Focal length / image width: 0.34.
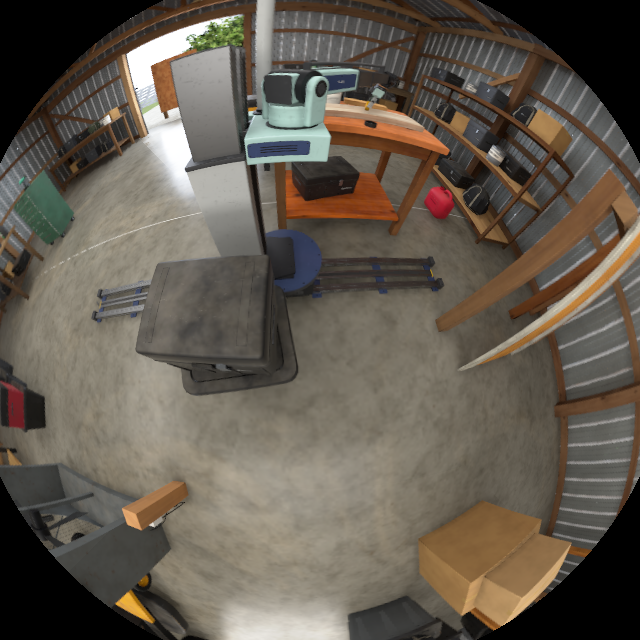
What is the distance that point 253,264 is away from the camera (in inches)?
19.10

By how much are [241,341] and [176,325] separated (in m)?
0.17

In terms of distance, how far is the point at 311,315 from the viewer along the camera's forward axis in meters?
1.28

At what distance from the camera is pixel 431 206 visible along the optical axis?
5.701 ft

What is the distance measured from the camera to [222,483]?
86.8 cm

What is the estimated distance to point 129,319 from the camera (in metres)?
1.13

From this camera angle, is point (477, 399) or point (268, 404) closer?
point (268, 404)

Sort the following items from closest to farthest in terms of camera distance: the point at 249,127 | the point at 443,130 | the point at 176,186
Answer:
the point at 249,127
the point at 176,186
the point at 443,130

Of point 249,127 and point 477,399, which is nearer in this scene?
point 249,127

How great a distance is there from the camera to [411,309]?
136.3 cm

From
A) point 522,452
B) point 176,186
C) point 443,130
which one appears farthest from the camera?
point 443,130

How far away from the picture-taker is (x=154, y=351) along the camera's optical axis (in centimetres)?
38.6

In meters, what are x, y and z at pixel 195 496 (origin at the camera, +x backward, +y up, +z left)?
(-0.802, -1.034, 0.729)

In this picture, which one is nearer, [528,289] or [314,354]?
[314,354]

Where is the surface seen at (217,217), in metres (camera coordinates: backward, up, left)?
(-0.631, 0.357, 0.357)

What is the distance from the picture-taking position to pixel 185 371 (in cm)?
65.3

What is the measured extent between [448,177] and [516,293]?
1644 mm

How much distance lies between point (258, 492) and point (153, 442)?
0.71 m

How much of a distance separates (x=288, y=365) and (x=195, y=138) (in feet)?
2.50

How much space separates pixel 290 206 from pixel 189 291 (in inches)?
45.05

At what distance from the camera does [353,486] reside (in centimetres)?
93.8

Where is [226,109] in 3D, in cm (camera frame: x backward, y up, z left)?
(-30.8, 51.7, 23.0)

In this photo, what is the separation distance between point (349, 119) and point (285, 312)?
1037 mm
